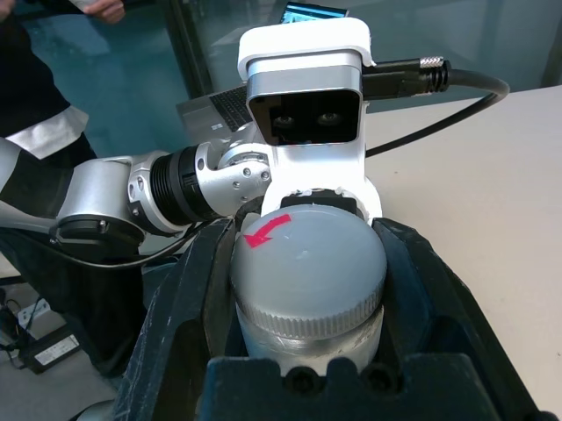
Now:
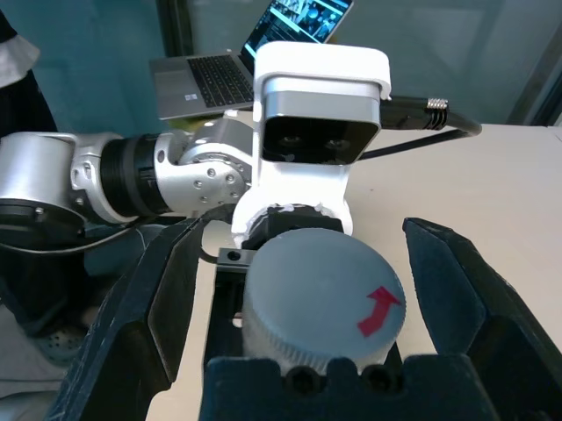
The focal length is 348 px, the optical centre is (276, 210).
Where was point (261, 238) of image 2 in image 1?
hidden
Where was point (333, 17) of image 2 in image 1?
hidden
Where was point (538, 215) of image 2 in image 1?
out of view
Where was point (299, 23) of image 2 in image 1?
hidden
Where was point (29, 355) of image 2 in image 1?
[105, 395]
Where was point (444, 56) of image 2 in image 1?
[456, 46]
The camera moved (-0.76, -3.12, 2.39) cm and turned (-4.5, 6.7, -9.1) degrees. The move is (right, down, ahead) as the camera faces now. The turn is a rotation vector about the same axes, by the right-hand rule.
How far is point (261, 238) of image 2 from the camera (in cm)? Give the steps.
Match in image 1: hidden, so can't triangulate
Depth ≈ 16.9 cm
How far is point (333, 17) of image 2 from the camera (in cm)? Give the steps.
Match in image 1: hidden, so can't triangulate
Depth ≈ 56.4 cm
